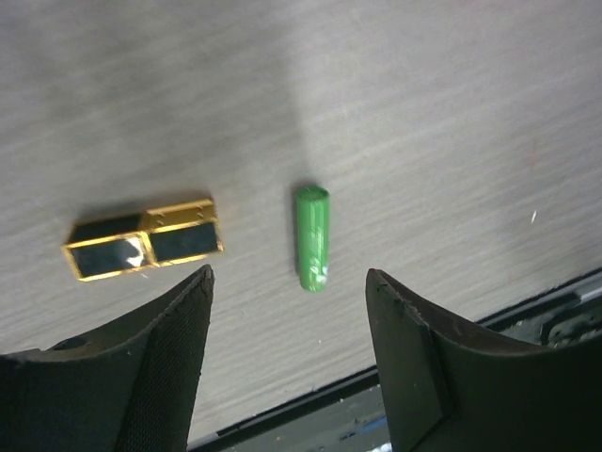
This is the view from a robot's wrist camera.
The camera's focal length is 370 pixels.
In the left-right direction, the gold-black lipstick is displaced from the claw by 75 mm to the left.
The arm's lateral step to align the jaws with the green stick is 10 mm to the right.
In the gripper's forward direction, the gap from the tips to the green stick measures 53 mm.
